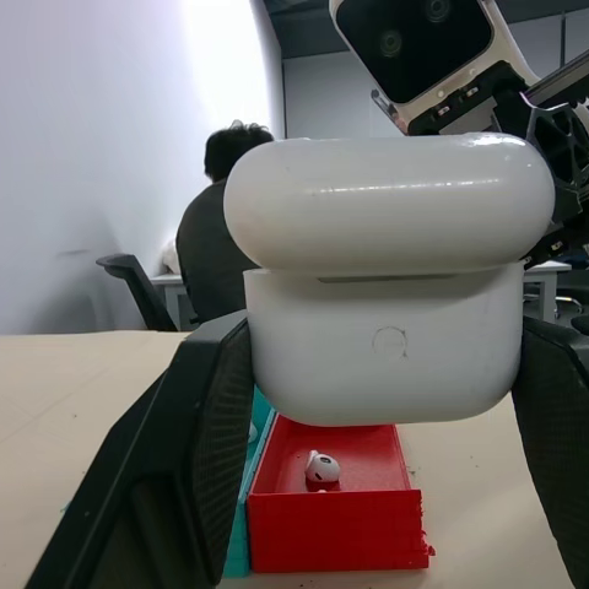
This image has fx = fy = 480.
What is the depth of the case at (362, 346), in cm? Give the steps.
True size ≈ 5.0 cm
Edge pixels: (251, 348), (520, 344)
Size in the image = sqrt((520 - 251)^2 + (348 - 344)^2) = 269 px
Distance = focal length * true size / size in the image = 480 * 5.0 / 269 = 8.9 cm
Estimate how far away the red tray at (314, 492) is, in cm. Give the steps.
True size ≈ 7.7 cm
Edge pixels: (248, 494), (420, 490)
Size in the image = sqrt((420 - 248)^2 + (494 - 490)^2) = 172 px
Distance = focal length * true size / size in the image = 480 * 7.7 / 172 = 21.5 cm
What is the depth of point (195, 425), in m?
0.064
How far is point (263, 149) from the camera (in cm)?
8.1
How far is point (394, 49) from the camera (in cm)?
16.0
